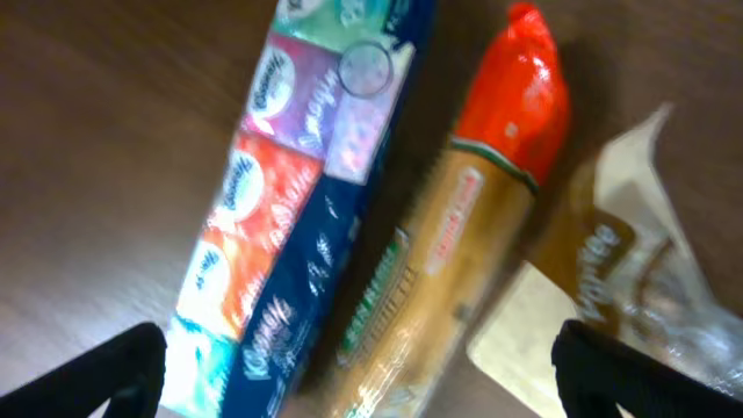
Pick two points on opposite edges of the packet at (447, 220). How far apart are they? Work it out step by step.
Physical span ≈ 5.3 cm
Edge pixels: (415, 204), (507, 251)
Apparent span = √((507 − 415)² + (251 − 204)²) = 103 px
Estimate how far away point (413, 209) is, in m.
0.197
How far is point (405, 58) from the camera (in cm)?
18.7
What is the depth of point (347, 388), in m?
0.188
